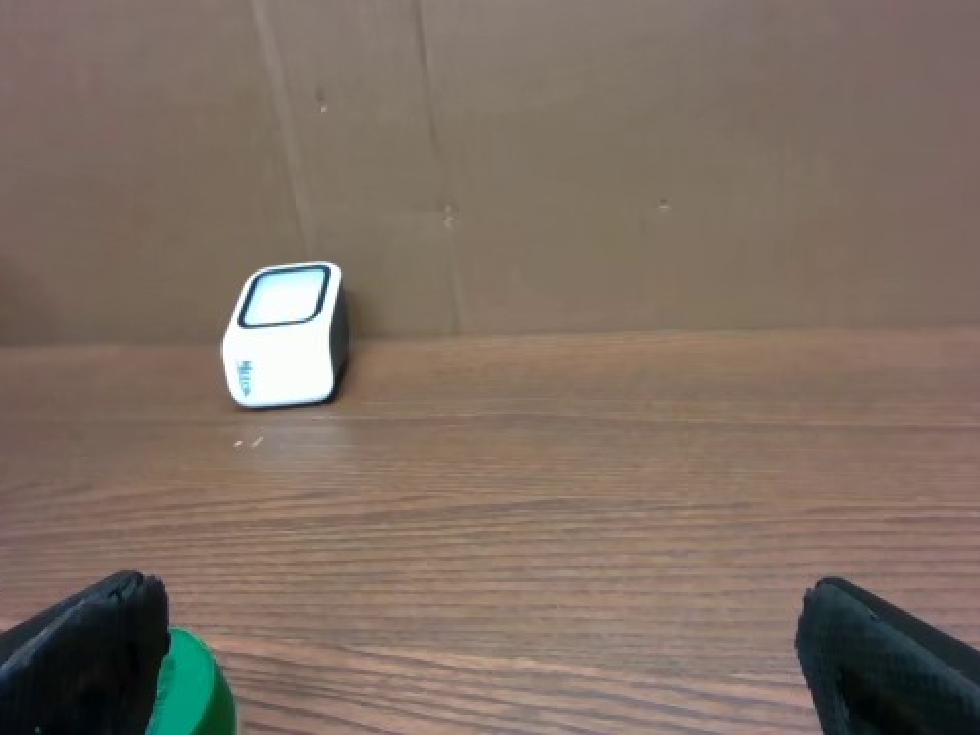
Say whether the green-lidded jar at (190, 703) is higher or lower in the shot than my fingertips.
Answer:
The green-lidded jar at (190, 703) is lower in the shot.
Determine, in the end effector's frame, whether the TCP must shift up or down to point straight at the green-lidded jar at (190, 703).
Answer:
You'd move down.
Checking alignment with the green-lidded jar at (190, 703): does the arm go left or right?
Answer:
I'm going with left.
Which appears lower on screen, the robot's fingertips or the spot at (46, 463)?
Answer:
In the photo, the robot's fingertips appear lower than the spot at (46, 463).
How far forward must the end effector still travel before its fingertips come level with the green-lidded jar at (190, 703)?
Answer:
6.9 cm.
